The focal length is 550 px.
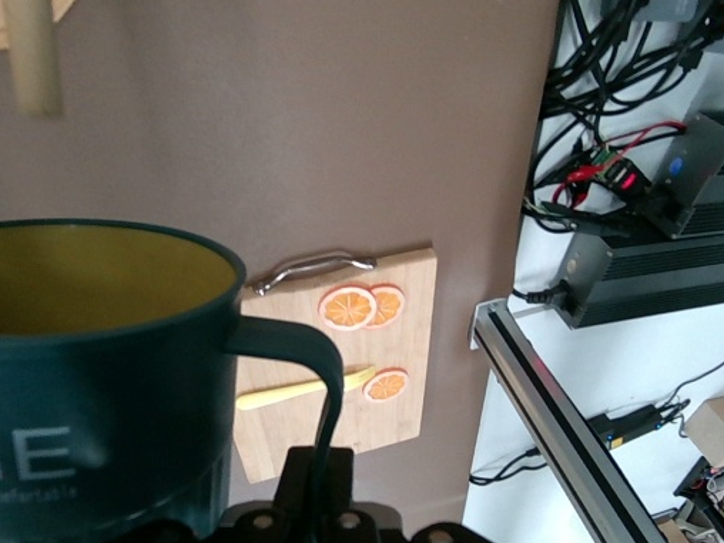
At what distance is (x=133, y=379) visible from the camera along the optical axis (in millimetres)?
96

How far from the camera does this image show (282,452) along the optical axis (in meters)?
0.686

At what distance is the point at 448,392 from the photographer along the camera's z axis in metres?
0.742

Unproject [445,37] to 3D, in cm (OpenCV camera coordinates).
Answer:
(6.2, -17.4, 41.8)

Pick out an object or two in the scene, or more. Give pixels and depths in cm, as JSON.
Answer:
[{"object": "cup", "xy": [50, 369], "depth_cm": 8.7}]

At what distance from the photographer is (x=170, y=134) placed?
1.315 ft

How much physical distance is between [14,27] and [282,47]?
0.290 meters

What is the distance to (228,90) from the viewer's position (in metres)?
0.393

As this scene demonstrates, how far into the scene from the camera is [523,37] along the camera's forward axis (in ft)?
1.438

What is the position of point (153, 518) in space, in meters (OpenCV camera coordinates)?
(-0.041, 0.049, 0.107)

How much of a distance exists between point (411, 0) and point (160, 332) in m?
0.364

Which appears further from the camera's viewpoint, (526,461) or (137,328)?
(526,461)

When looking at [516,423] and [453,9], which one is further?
[516,423]

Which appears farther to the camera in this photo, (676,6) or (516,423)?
(516,423)

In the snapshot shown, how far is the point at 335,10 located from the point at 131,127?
16.3 cm

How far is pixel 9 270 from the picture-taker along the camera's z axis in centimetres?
14.1

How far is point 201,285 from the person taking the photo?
0.456 ft

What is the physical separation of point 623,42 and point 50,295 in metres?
0.471
